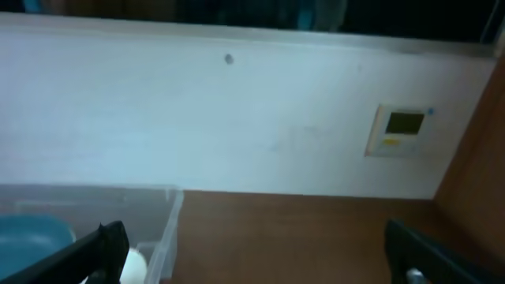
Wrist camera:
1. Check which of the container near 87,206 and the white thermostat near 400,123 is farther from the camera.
the white thermostat
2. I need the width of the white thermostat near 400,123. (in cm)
13.5cm
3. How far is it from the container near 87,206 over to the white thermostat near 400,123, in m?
0.665m
